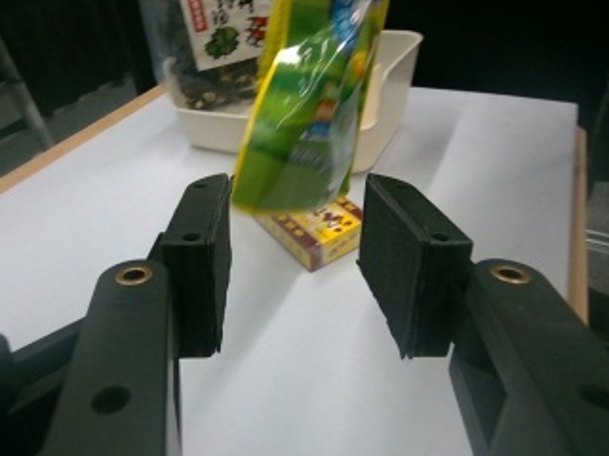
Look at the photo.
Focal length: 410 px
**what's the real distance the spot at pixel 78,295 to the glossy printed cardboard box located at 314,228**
18.4 centimeters.

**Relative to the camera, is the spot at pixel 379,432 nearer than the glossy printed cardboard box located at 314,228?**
Yes.

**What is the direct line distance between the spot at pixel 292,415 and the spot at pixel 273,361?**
3.5 centimeters.

